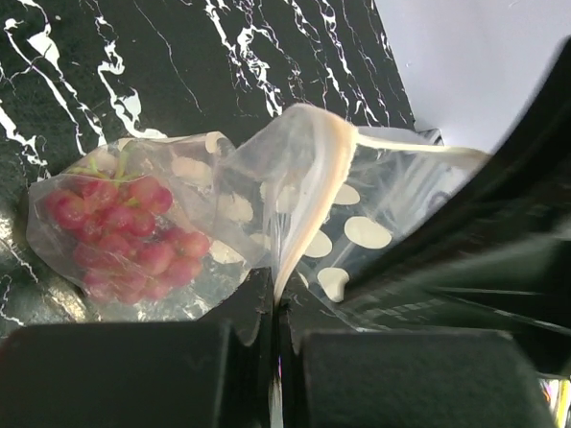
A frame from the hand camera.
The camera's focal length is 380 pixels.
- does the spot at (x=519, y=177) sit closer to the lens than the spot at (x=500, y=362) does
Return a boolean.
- False
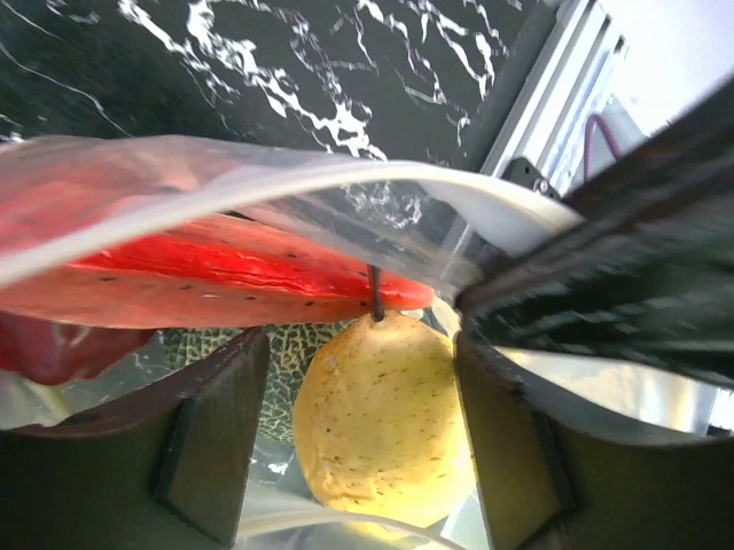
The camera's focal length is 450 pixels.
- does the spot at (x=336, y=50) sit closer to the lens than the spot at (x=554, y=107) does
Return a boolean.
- True
